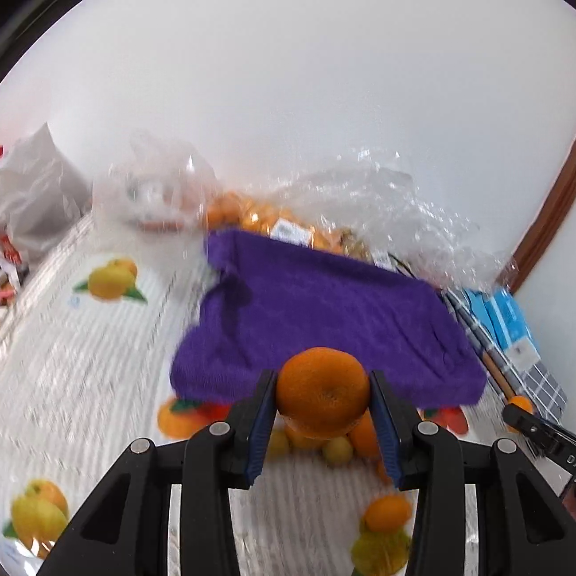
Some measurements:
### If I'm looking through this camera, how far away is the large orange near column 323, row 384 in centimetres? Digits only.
10.0

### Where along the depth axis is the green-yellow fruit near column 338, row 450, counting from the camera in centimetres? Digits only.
18.3

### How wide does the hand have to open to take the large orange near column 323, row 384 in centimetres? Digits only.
3.7

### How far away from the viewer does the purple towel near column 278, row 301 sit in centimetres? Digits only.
30.3

